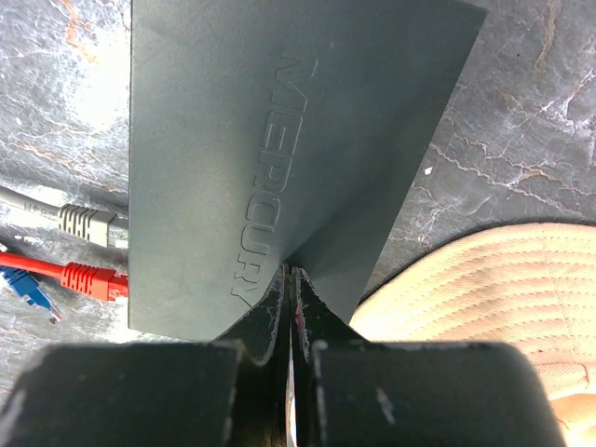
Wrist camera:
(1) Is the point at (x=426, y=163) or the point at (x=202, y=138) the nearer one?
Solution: the point at (x=202, y=138)
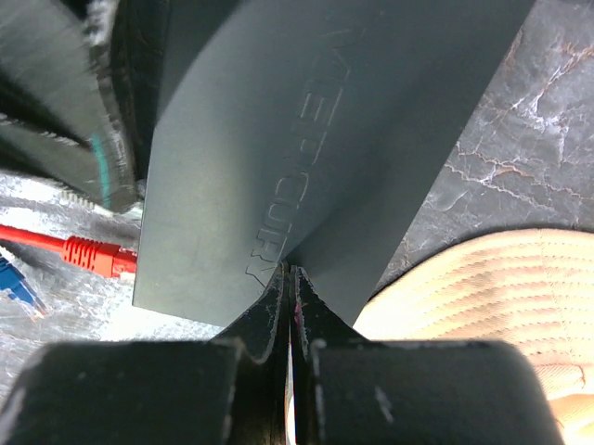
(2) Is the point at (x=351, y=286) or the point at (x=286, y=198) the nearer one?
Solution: the point at (x=286, y=198)
